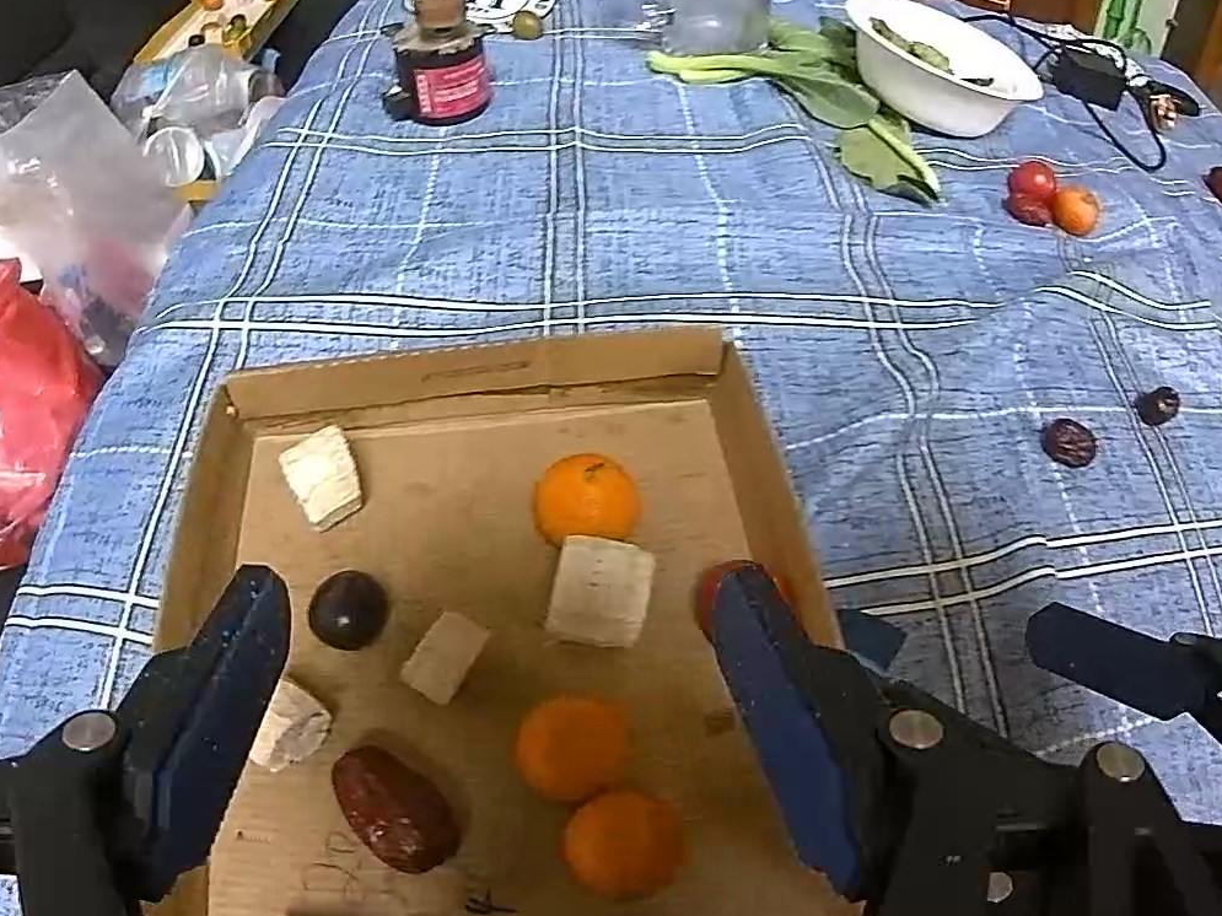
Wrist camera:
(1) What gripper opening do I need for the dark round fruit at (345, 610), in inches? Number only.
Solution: 1.0
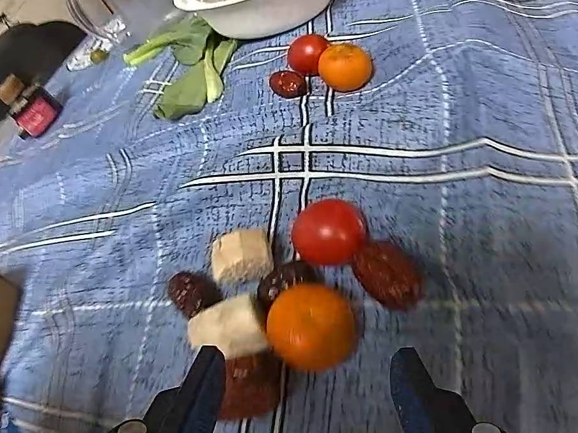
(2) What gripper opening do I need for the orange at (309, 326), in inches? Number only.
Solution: 1.3
